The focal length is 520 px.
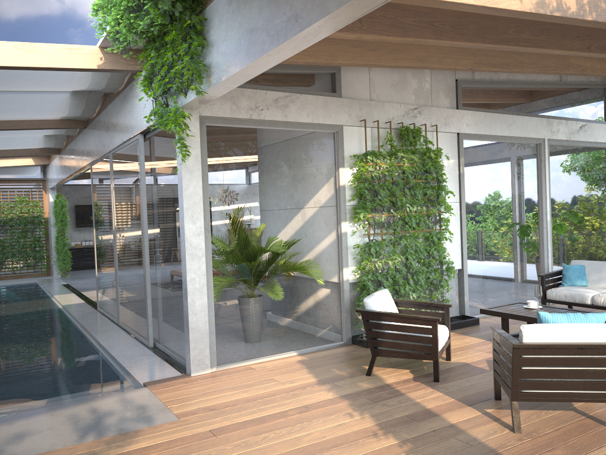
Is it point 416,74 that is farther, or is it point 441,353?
point 416,74

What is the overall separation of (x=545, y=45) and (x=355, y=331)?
4.06 m

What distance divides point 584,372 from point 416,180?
11.5 ft

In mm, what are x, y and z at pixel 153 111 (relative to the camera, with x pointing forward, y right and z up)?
(5244, -1493, 1156)

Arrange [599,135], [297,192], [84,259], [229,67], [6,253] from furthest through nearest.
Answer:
1. [84,259]
2. [6,253]
3. [599,135]
4. [297,192]
5. [229,67]

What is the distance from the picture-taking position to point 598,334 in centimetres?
356

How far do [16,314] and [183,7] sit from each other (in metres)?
7.96

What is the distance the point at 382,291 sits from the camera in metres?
5.48

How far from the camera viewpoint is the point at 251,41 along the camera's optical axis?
3805mm

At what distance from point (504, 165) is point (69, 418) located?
6.63 m

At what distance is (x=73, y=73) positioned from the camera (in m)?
6.69

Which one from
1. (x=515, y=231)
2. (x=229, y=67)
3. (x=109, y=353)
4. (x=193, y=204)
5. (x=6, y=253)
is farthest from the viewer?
(x=6, y=253)

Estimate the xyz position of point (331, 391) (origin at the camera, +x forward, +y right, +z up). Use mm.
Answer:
(4708, 257, -1468)

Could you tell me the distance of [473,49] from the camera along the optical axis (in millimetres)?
6770

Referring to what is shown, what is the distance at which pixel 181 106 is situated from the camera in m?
5.20

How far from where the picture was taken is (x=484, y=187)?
769 cm

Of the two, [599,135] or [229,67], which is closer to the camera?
[229,67]

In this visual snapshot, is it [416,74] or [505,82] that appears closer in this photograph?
[416,74]

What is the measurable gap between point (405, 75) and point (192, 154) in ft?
10.9

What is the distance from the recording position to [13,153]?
13.0m

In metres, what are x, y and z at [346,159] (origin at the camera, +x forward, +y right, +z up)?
(6.38, 0.53, 0.82)

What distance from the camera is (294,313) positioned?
19.8 feet

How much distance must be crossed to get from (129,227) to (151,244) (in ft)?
2.59
